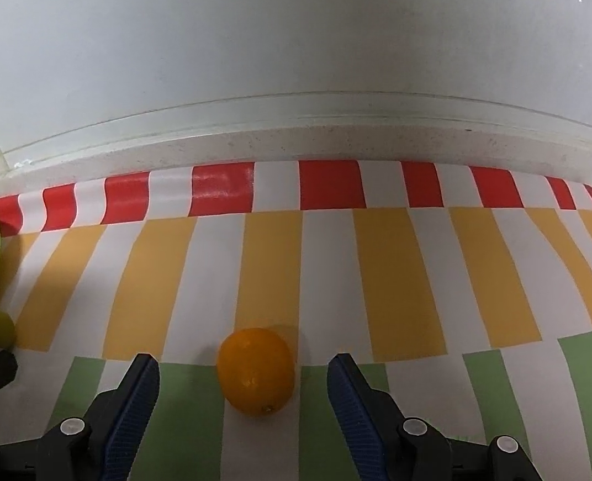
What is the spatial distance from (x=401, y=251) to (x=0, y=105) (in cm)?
32.5

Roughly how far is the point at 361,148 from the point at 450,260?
0.099 metres

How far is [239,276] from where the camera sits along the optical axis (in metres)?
0.183

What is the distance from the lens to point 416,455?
64 millimetres

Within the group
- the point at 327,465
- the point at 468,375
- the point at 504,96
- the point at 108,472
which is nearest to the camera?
the point at 108,472

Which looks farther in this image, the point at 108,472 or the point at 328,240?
the point at 328,240

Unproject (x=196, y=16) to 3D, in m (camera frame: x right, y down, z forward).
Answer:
(-0.056, -0.145, 0.178)

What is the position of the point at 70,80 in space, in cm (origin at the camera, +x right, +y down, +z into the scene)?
(-15.8, -12.3, 19.0)

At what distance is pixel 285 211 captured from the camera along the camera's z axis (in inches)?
8.81

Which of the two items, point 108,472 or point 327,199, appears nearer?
point 108,472

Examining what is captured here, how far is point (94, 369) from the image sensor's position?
0.455 ft

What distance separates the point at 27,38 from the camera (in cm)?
15.7

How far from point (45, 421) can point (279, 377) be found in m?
0.120

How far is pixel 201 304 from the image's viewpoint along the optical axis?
6.68 inches

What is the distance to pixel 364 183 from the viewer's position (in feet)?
0.761

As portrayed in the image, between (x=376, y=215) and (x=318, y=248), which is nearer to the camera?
(x=318, y=248)

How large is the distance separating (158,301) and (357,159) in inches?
6.47

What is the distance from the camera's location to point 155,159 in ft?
0.756

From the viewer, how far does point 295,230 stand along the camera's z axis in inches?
8.26

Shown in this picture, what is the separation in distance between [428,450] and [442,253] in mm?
146

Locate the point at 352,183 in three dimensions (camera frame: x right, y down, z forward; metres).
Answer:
(0.039, -0.040, 0.232)

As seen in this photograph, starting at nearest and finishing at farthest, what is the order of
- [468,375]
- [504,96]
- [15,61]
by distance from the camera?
[468,375]
[15,61]
[504,96]

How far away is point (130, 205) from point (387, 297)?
0.188 meters
